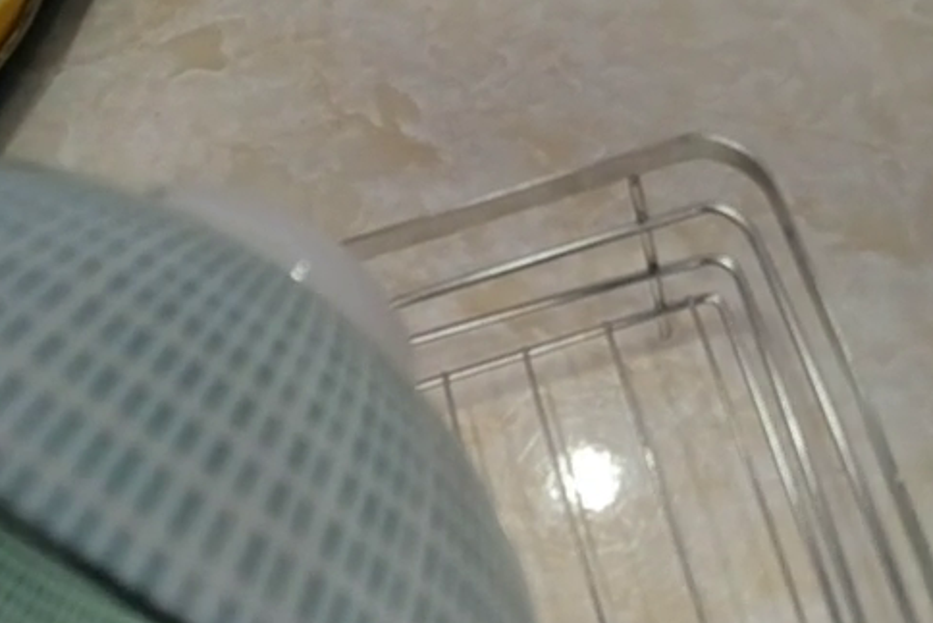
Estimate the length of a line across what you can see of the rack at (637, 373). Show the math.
Real size ≈ 13.5 cm
Opposite edges: (501, 514), (849, 367)
Apparent size = √((849 - 501)² + (514 - 367)²) = 378 px
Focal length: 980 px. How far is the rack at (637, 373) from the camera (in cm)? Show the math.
Distance = focal length · real size / apparent size = 980 · 13.5 / 378 = 35.0 cm
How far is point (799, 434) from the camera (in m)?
0.334
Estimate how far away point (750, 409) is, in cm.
34.1
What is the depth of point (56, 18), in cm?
49.4
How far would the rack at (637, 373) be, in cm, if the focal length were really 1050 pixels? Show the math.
Distance = focal length · real size / apparent size = 1050 · 13.5 / 378 = 37.5 cm
